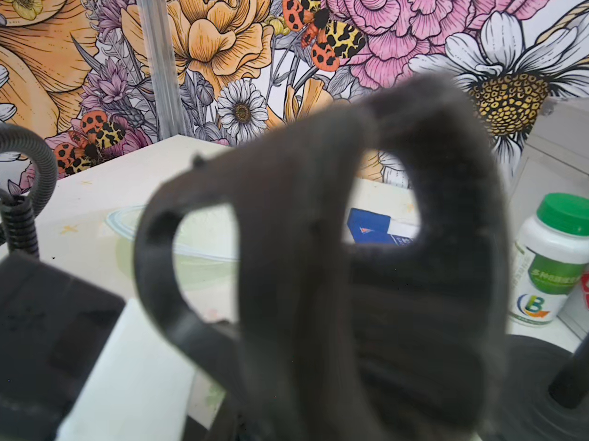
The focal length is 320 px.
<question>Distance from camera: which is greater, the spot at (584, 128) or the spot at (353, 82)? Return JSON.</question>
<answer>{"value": "spot at (353, 82)"}</answer>
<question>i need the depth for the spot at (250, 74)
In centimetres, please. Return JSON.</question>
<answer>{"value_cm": 59.8}</answer>
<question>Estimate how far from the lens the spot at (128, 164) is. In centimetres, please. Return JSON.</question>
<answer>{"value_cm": 54.9}</answer>
